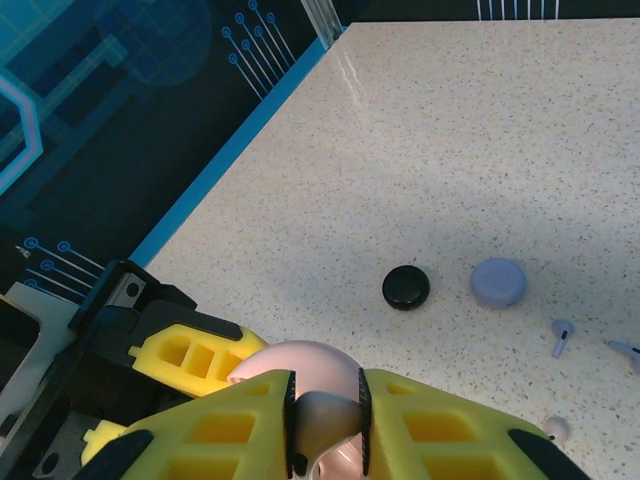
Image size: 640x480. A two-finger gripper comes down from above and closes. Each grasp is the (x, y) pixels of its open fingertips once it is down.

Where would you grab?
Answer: [[535, 330], [591, 335]]

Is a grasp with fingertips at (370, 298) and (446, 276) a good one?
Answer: Yes

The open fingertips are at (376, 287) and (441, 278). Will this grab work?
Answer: Yes

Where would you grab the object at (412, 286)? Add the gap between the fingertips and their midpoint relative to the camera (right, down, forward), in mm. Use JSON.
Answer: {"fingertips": [[379, 307], [437, 274]], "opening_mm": 70, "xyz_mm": [91, 49, 412]}

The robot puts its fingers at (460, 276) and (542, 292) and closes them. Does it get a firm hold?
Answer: Yes

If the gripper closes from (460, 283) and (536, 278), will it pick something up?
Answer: Yes

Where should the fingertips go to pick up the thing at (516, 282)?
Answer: [[459, 291], [538, 281]]

